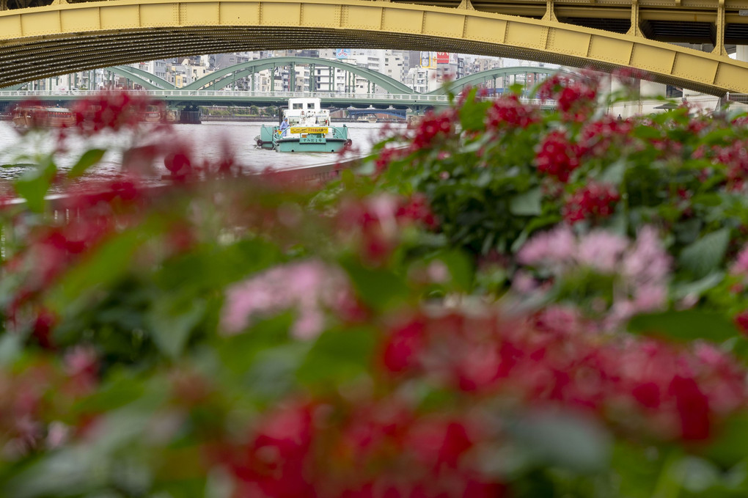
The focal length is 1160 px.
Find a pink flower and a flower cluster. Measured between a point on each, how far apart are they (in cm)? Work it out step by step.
Pink flower: at (287, 295), depth ≈ 55.0 cm
Flower cluster: at (604, 260), depth ≈ 55.5 cm
Gap across the image ≈ 15.2 cm
Depth gap = 55.5 - 55.0 = 0.5 cm
Total distance = sqrt(gap across the image^2 + depth gap^2) = sqrt(15.2^2 + 0.5^2) = 15.2 cm
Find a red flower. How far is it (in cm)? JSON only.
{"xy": [110, 111], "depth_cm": 79.2}
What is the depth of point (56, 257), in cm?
63.3
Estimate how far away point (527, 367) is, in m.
0.430
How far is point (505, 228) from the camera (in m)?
1.094
